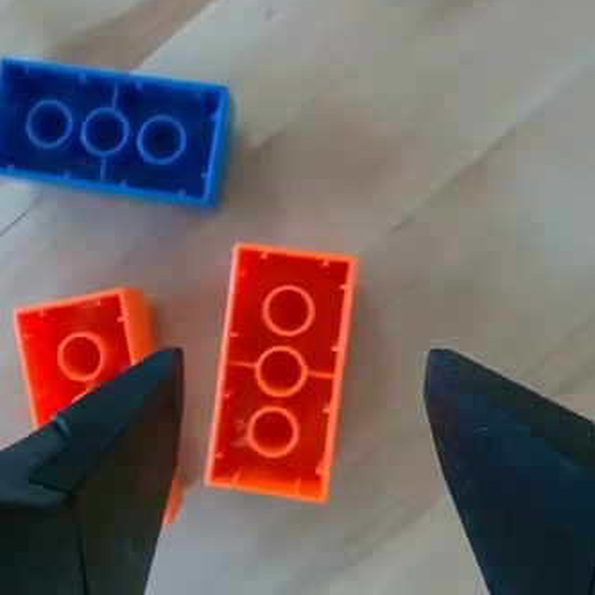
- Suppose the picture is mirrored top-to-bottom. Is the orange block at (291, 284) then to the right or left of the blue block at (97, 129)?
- right
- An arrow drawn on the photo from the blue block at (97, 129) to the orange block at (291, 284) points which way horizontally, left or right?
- right
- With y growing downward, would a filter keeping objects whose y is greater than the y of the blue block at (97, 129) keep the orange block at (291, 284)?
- yes
